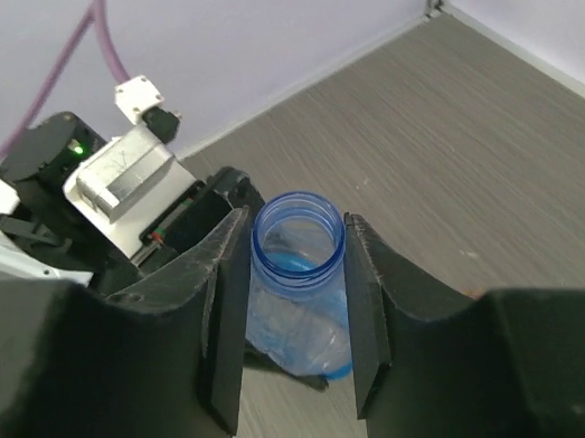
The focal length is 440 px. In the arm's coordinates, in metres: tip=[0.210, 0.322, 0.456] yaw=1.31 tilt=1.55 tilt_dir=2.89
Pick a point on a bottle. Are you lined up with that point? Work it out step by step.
Bottle: at (314, 342)
Where the gripper would land if it went straight down: (299, 222)
Error right in the picture ≈ -0.011 m, ignoring height (the point only appears right of the landing spot because of the viewpoint)
Error up in the picture ≈ -0.012 m
Picture right, in the arm's axes = (cos(yaw), sin(yaw)) = (cos(1.31), sin(1.31)) = (0.258, 0.966)
Picture up, in the arm's axes = (-sin(yaw), cos(yaw)) = (-0.966, 0.258)
Move = error right × picture right + error up × picture up = -0.011 × (0.258, 0.966) + (-0.012) × (-0.966, 0.258) = (0.009, -0.014) m
Goal = tip + move = (0.210, 0.322) + (0.009, -0.014) = (0.219, 0.308) m
Distance to move = √(0.009² + (-0.014)²) = 0.017 m
Lined up (within 0.02 m)? 0.017 < 0.02, so yes
